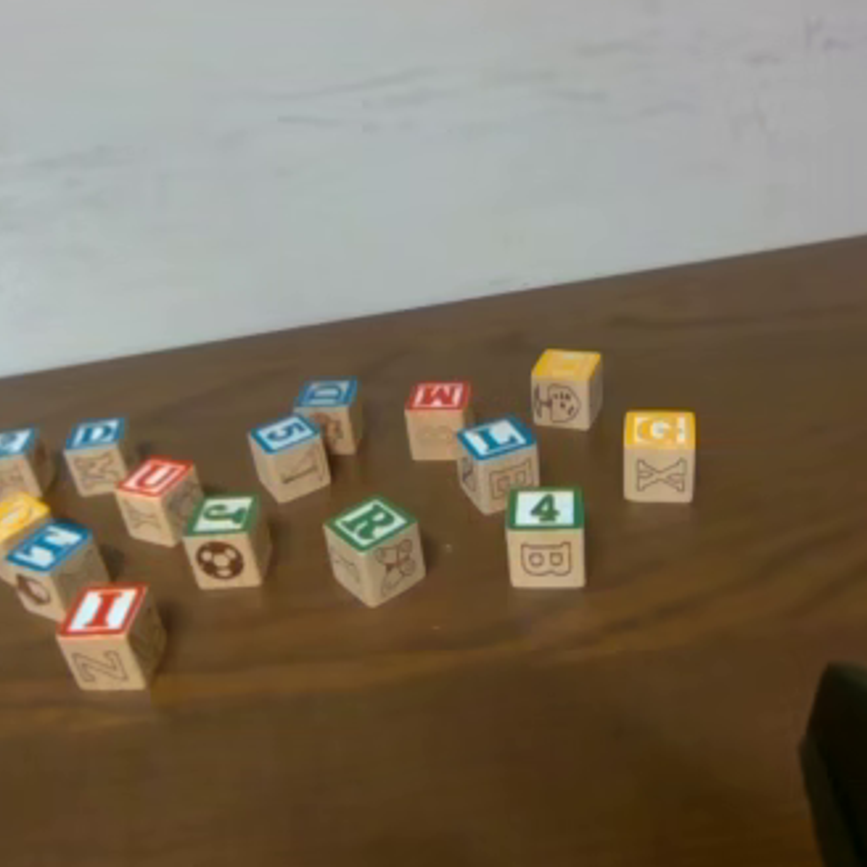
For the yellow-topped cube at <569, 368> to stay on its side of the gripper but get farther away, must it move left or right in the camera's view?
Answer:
Right
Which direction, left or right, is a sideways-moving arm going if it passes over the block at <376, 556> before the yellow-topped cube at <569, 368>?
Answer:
Right
